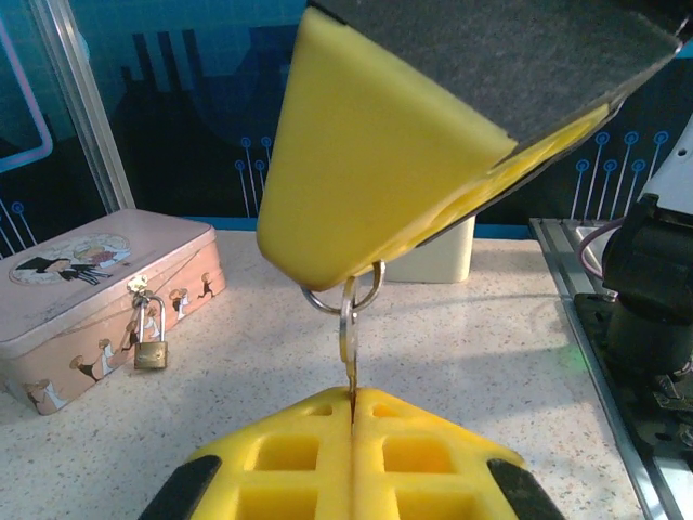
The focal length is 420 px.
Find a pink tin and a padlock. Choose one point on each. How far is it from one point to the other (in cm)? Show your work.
Pink tin: pixel (68, 316), depth ~ 37.0 cm
Padlock: pixel (149, 352), depth ~ 41.4 cm
Difference in the image plane ~ 6.6 cm
Depth difference = 41.4 - 37.0 = 4.4 cm
Distance = sqrt(difference in the image plane**2 + depth difference**2) = sqrt(6.6**2 + 4.4**2) = 7.9 cm
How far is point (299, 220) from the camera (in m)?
0.066
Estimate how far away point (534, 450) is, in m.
0.315
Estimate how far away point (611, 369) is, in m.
0.365
